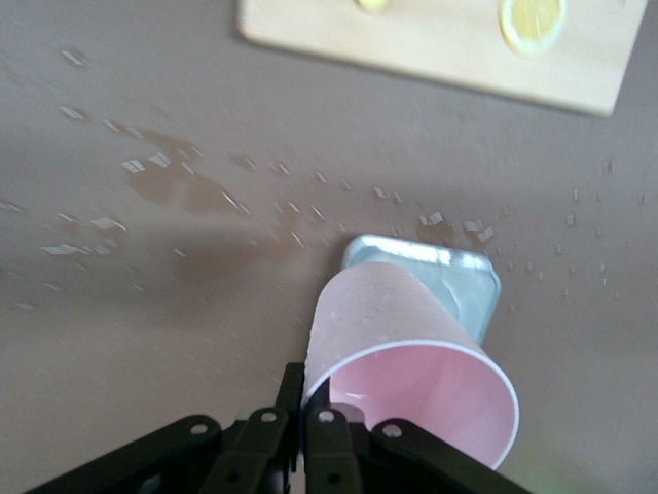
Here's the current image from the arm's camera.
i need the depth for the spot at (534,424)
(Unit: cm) 48.1
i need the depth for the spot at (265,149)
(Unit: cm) 31.3
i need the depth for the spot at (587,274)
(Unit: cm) 43.0
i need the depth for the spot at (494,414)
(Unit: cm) 14.4
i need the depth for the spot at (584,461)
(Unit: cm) 52.5
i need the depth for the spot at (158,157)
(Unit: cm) 29.7
